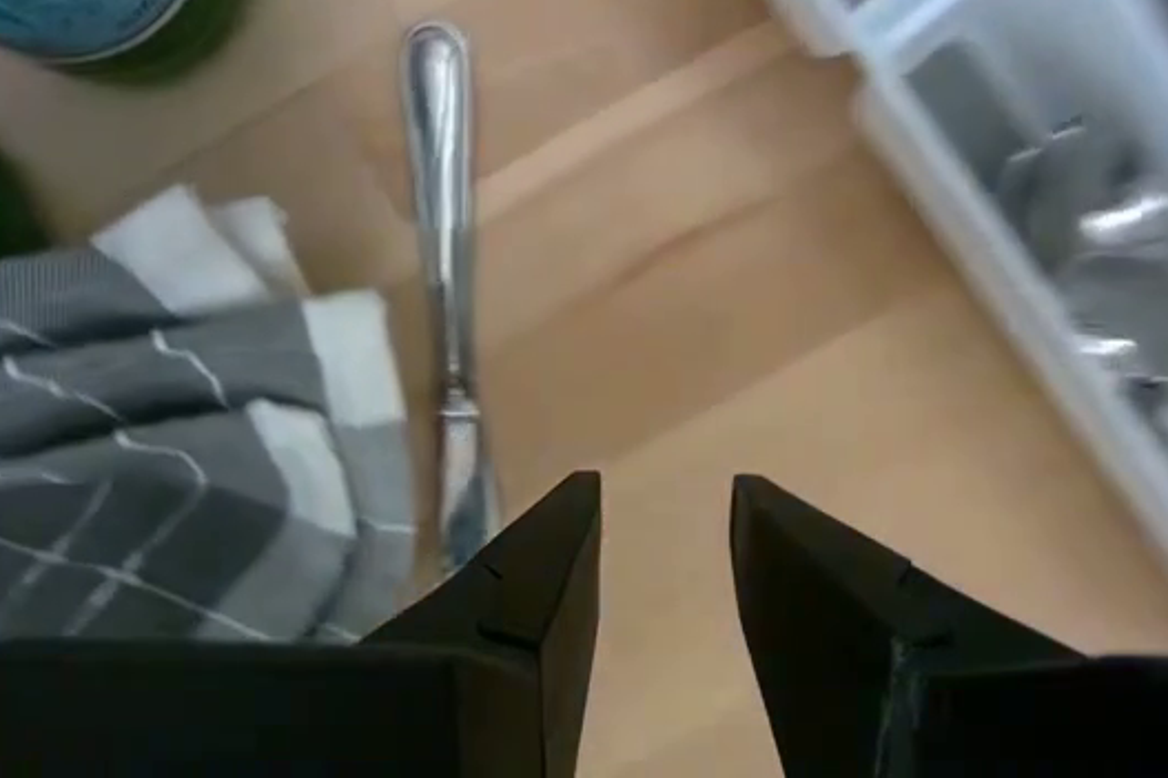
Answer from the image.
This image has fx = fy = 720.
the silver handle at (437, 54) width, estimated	1.6 centimeters
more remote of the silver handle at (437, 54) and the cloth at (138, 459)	The silver handle
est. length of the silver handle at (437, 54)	9.9 centimeters
